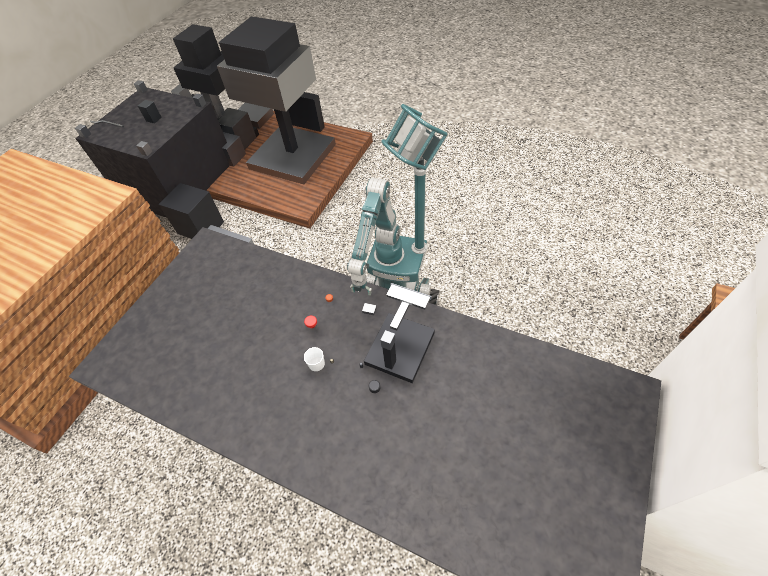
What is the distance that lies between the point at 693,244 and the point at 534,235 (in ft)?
3.879

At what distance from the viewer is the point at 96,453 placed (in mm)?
2766

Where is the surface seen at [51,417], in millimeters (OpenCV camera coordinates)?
(-2072, 807, 2777)

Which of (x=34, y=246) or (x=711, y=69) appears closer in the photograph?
(x=34, y=246)

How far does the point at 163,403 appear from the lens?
2.020 meters

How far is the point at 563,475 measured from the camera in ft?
5.717

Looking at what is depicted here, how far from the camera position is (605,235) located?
3.525m

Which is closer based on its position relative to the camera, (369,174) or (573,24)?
(369,174)

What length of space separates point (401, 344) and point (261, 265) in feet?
3.069

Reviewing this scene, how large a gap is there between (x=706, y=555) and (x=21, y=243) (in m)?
3.767

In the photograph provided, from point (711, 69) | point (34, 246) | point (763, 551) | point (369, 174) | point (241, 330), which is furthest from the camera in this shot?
point (711, 69)

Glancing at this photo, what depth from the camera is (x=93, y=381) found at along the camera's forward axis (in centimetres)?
210.7

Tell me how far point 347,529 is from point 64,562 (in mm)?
1552

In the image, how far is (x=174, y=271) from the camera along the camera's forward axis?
2.470 metres

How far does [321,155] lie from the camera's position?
4.058 m

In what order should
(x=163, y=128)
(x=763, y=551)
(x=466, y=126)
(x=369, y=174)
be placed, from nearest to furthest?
(x=763, y=551)
(x=163, y=128)
(x=369, y=174)
(x=466, y=126)

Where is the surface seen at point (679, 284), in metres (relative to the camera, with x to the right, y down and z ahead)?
(2.135, -0.025, 3.219)

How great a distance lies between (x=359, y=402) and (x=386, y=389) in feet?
0.435

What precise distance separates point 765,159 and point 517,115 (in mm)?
2174

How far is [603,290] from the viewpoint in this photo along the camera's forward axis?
10.593 ft

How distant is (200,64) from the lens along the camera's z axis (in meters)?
3.596

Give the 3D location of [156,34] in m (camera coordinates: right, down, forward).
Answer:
(-3.082, -3.435, 6.037)
